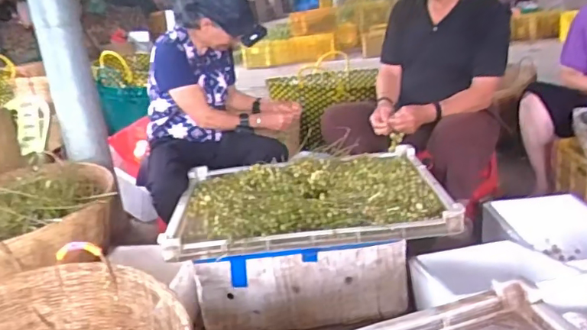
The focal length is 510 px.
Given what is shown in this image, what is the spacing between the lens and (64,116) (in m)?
2.153

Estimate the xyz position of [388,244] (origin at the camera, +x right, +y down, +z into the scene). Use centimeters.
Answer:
(28.2, 23.7, 151.6)

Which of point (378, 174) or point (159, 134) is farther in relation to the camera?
point (159, 134)

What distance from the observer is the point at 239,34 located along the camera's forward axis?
1.943m

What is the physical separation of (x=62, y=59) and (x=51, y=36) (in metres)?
0.100

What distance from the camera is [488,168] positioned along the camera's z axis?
2.117m

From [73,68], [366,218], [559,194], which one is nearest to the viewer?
[366,218]

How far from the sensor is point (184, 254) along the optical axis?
1.423 m

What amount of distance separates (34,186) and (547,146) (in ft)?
6.535

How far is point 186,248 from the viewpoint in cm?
141.7

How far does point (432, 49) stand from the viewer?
6.453ft

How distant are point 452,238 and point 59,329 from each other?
1.408 metres

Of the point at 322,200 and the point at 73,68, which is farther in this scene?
the point at 73,68

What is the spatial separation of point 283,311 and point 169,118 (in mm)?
965

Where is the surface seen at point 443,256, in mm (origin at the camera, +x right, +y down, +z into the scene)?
(612, 372, 2085)

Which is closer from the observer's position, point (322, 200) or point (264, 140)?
point (322, 200)

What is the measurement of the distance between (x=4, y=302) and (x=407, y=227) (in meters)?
1.060

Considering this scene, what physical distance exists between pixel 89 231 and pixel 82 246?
501 millimetres

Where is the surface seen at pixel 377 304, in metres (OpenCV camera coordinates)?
(0.270, 0.445, 1.634)

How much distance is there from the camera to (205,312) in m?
1.566

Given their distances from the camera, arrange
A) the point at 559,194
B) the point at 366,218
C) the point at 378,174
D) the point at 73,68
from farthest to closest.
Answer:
the point at 73,68 → the point at 559,194 → the point at 378,174 → the point at 366,218

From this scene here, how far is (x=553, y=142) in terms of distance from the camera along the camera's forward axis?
2069 millimetres

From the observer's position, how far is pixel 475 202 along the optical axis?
220.8 cm
